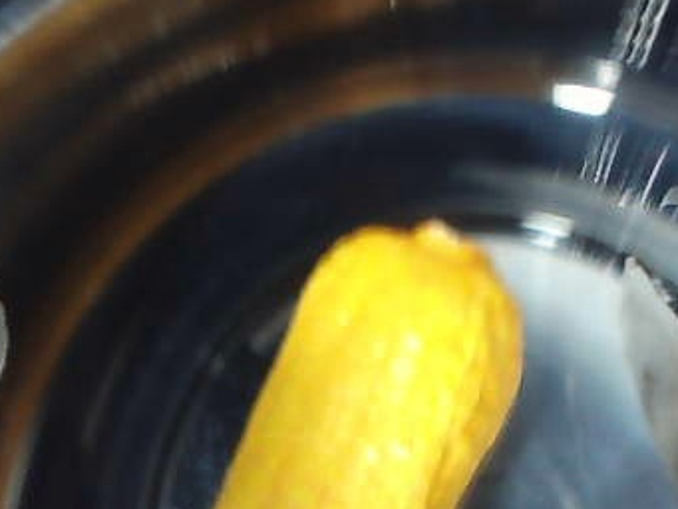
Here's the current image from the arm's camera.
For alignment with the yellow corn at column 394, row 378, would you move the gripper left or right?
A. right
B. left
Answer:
A
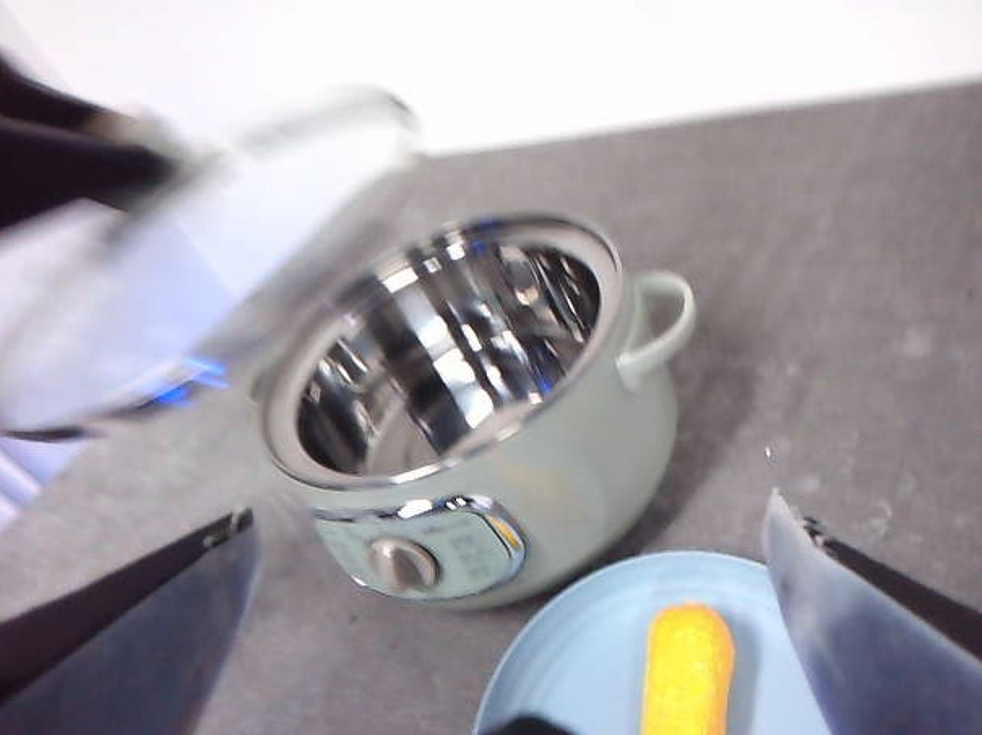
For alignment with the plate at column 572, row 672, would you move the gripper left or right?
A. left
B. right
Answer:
B
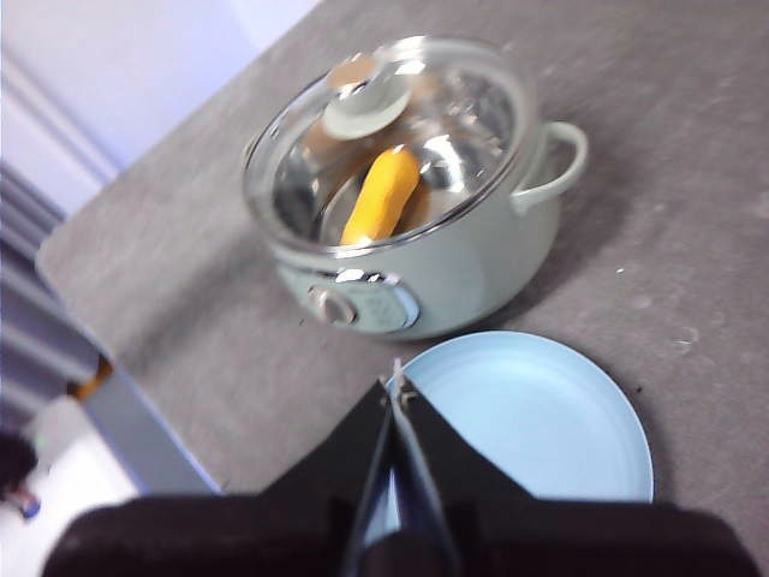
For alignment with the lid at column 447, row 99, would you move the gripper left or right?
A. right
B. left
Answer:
A
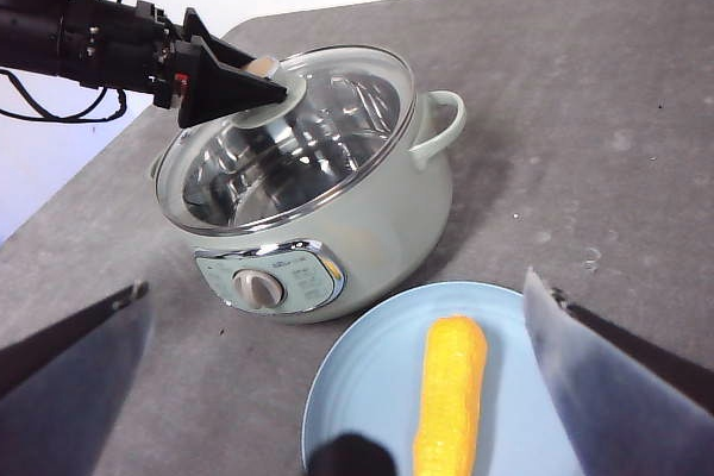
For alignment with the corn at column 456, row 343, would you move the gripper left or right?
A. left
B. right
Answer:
B
